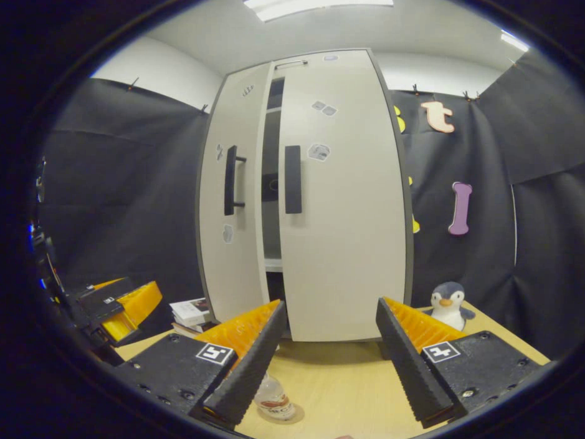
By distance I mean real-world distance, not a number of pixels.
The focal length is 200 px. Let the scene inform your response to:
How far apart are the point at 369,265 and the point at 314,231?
0.393 ft

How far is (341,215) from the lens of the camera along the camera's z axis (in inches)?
13.56

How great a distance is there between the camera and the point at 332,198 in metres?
0.349

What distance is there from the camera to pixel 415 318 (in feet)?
0.305

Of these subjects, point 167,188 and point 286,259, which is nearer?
point 286,259

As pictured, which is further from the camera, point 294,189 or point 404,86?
point 404,86

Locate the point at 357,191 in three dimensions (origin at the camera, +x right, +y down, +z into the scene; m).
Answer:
(0.116, -0.058, 0.340)

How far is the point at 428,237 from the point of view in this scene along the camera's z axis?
30.51 inches

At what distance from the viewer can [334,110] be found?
0.360 meters

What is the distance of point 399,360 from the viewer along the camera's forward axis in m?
0.071

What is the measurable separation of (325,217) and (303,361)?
485mm

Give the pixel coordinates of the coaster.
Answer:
(294, 415)

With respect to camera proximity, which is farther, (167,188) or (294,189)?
(167,188)

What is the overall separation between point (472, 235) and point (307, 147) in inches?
37.31

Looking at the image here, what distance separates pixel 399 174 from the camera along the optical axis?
325mm

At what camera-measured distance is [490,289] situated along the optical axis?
62.7 centimetres

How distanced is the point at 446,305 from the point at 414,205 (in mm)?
578

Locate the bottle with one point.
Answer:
(273, 400)

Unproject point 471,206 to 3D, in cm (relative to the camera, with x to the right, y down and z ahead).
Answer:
(85.6, -8.3, 68.0)
